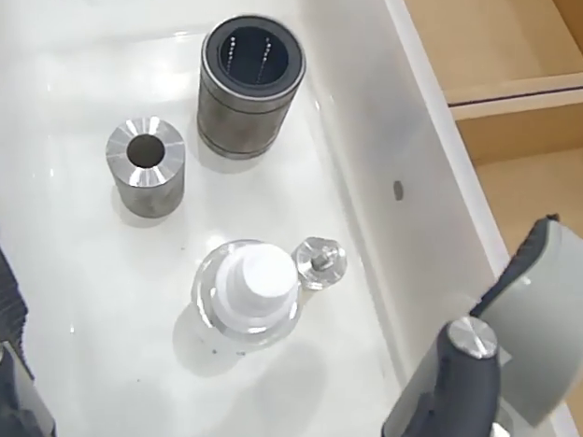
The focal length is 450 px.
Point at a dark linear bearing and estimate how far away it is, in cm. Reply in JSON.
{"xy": [249, 89], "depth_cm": 21.1}
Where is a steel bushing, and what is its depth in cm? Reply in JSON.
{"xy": [144, 168], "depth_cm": 23.1}
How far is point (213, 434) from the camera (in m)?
0.23
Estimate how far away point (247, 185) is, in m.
0.27
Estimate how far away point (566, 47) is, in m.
0.33
